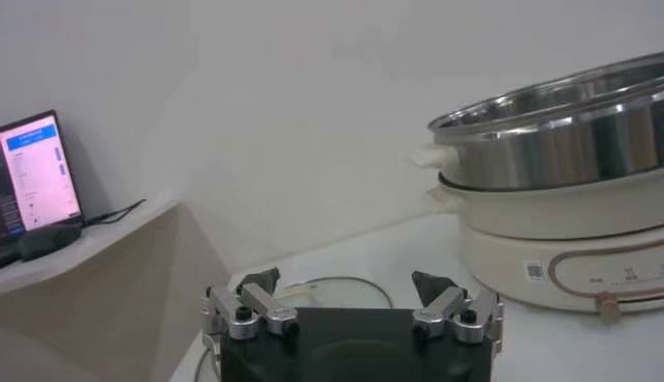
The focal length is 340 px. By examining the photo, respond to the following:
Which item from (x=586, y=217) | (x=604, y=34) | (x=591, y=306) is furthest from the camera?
(x=604, y=34)

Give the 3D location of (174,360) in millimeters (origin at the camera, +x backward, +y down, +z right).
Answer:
(-874, 434, -411)

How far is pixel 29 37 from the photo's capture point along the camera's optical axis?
70.0 centimetres

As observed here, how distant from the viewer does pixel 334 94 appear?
70.9 centimetres

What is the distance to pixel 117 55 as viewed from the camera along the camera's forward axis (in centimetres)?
70.3

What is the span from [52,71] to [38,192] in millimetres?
259

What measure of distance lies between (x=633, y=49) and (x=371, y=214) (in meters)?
0.617

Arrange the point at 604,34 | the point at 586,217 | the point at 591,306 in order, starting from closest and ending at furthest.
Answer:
the point at 586,217 → the point at 591,306 → the point at 604,34

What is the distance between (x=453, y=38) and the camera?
676 mm

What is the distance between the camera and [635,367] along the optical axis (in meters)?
0.300

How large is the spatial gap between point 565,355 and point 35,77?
1026 millimetres

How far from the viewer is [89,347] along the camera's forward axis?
869mm

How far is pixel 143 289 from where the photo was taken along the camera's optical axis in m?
0.830

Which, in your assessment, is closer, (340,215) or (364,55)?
(364,55)

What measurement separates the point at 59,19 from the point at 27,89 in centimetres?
16.9

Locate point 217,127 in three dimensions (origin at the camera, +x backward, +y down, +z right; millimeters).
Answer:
(-731, -140, -250)

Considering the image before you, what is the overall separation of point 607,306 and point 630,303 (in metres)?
0.021

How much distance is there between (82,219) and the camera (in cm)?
71.5

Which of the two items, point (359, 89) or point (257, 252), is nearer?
point (359, 89)

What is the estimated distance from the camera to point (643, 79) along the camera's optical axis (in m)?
0.427

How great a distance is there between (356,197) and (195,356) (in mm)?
430

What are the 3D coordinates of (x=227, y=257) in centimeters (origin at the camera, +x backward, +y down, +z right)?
(-80.5, 15.4, -25.0)

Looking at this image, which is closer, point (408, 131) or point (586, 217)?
point (586, 217)
